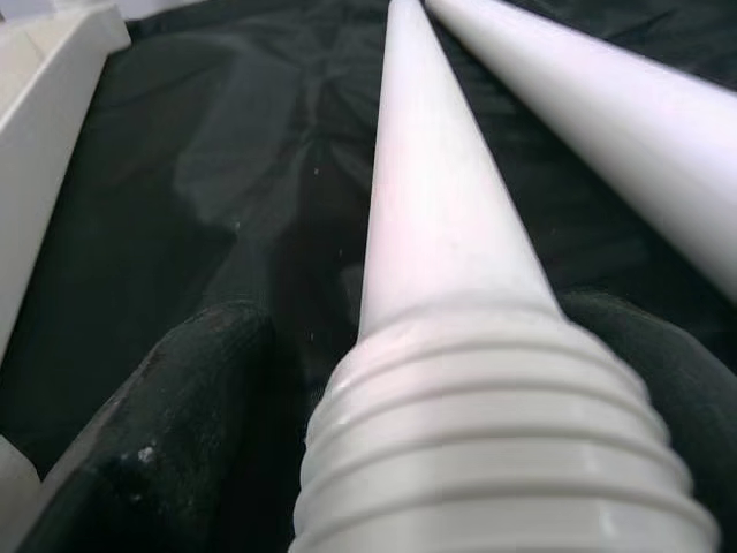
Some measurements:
From the camera's point of view, which is nearer: pixel (x=302, y=341) or pixel (x=446, y=429)?
a: pixel (x=302, y=341) b: pixel (x=446, y=429)
b
Please estimate how far pixel (x=199, y=391) lies from pixel (x=384, y=256).
a: 2.8 centimetres b: 4.0 centimetres
b
In this picture, how far from the camera is pixel (x=199, y=391)?
a: 6.5 centimetres b: 3.7 centimetres
a
Find the depth of pixel (x=384, y=256).
a: 8.7 centimetres b: 5.2 centimetres c: 3.0 centimetres d: 14.8 centimetres
a
Where along the depth axis is pixel (x=166, y=214), counting from the camera?
a: 15.6 centimetres b: 30.3 centimetres c: 58.9 centimetres d: 8.0 centimetres
a
Checking: how far is pixel (x=378, y=273) from my camera right now?
a: 8.6 centimetres b: 18.1 centimetres
a
I'd like to know the distance between pixel (x=378, y=273) and pixel (x=302, y=341).
a: 6.6 centimetres b: 4.3 centimetres c: 2.7 centimetres
c
Depth of pixel (x=257, y=157) from the viewer?
a: 33.3 centimetres b: 17.4 centimetres
b
